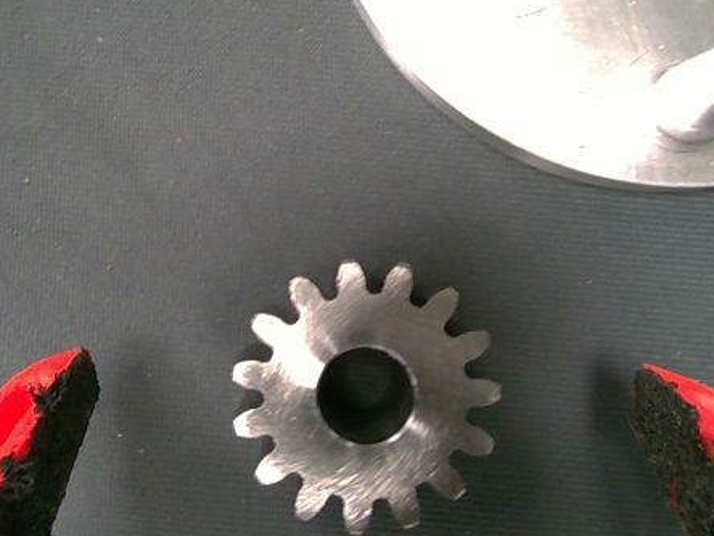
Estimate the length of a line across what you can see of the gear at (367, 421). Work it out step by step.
Actual size ≈ 3.6 cm
Endpoints: (363, 270), (370, 515)
Size in the image = √((370 - 363)² + (515 - 270)²) = 245 px
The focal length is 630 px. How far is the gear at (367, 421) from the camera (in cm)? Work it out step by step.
Depth = focal length × actual size / size in the image = 630 × 3.6 / 245 = 9.3 cm
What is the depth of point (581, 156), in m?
0.11
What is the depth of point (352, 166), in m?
0.12
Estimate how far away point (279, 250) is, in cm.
11.9
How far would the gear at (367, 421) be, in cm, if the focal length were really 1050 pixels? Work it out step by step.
Depth = focal length × actual size / size in the image = 1050 × 3.6 / 245 = 15.4 cm
